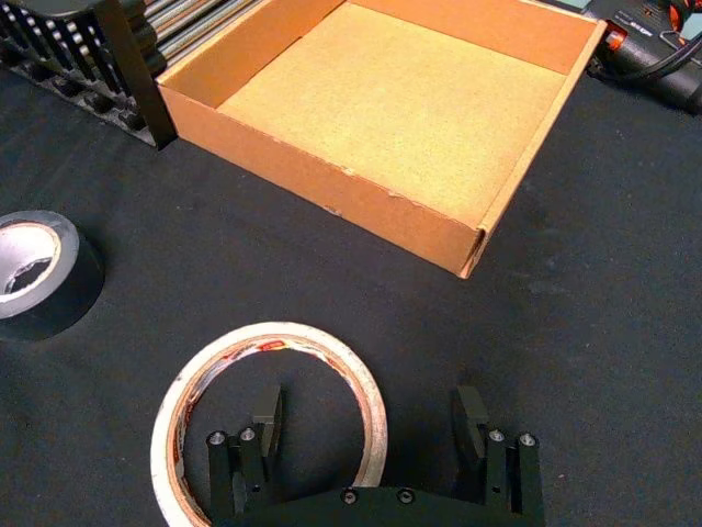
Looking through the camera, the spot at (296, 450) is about 17.5 cm away.
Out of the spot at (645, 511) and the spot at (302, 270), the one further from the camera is the spot at (302, 270).
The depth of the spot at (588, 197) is 24.4 cm.
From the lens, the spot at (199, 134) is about 25.4 cm away.
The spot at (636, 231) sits 23.1 cm from the camera.
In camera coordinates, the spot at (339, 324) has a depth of 20.3 cm.
